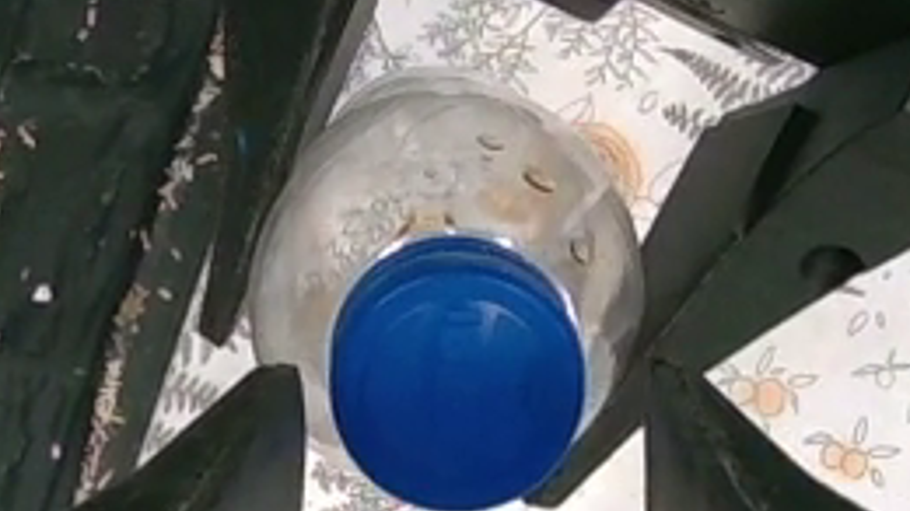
Query: Jaw opening for the blue cap at (460,362)?
Result: Roughly 29 millimetres
